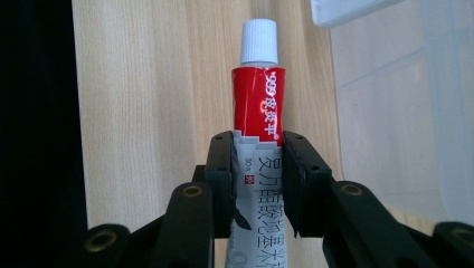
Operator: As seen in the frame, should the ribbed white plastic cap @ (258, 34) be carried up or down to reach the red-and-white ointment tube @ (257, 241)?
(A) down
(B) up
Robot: A
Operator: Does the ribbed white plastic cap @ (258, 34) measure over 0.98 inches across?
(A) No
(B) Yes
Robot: A
